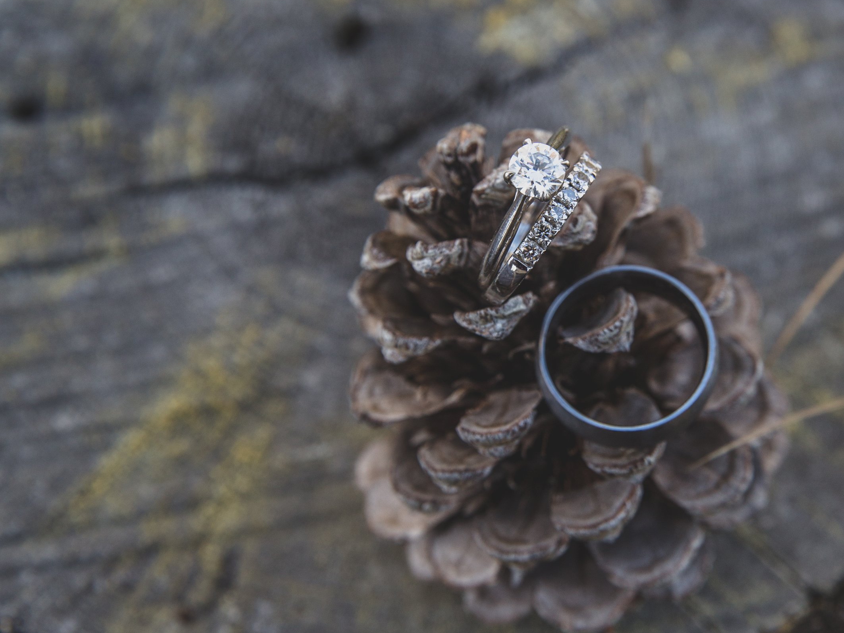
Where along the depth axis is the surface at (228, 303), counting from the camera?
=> 21 cm.
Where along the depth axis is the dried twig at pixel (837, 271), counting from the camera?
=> 22 cm.
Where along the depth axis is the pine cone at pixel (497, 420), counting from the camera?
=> 18 cm.
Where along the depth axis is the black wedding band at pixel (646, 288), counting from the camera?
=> 18 cm.
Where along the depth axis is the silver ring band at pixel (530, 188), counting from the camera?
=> 15 cm.
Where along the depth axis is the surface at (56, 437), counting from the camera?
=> 20 cm.
